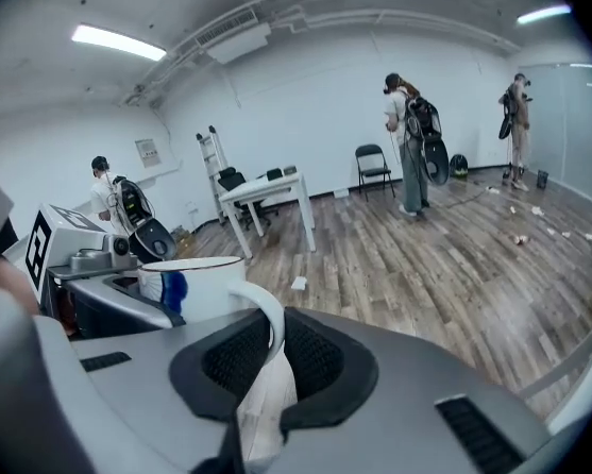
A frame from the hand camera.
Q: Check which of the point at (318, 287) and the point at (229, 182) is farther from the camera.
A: the point at (229, 182)
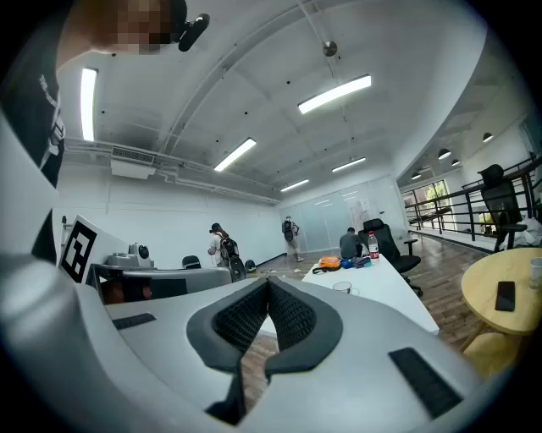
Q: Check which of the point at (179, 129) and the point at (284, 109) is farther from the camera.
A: the point at (284, 109)
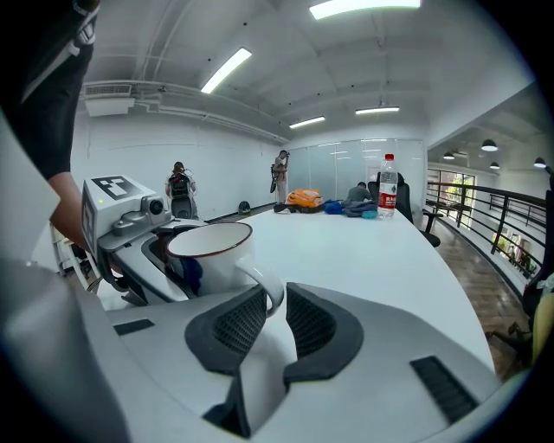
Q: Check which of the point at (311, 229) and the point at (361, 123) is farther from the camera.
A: the point at (361, 123)
